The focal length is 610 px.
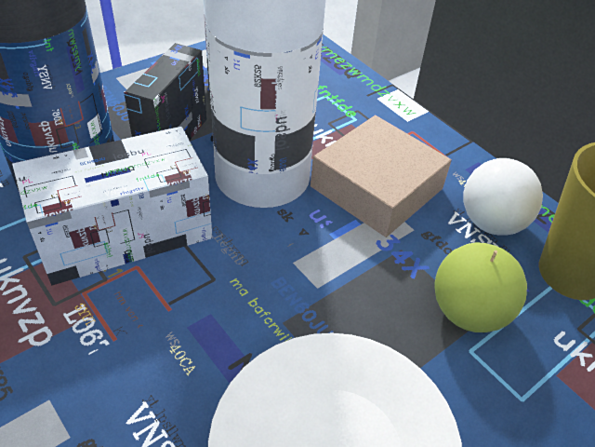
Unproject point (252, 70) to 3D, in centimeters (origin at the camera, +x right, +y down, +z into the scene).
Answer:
(-3.2, -11.0, 44.5)

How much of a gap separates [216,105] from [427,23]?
65.00 inches

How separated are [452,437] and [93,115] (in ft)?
1.179

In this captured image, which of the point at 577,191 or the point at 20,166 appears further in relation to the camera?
the point at 20,166

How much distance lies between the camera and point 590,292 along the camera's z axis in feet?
1.588

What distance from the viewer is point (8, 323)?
454 mm

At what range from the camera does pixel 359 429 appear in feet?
1.329

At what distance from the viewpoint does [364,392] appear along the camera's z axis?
1.385ft

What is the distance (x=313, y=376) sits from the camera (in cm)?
42.5

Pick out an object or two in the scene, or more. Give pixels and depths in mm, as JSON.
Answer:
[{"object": "box", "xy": [379, 174], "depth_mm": 529}, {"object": "ball", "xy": [503, 196], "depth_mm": 493}]

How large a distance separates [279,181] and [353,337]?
0.525ft

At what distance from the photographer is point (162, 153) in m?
0.480

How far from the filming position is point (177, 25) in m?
2.191

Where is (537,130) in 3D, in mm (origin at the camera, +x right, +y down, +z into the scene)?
(368, -142, 919)

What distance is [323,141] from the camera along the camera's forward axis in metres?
0.615

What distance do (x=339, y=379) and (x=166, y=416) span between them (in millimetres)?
118

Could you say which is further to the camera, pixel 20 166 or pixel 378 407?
pixel 20 166
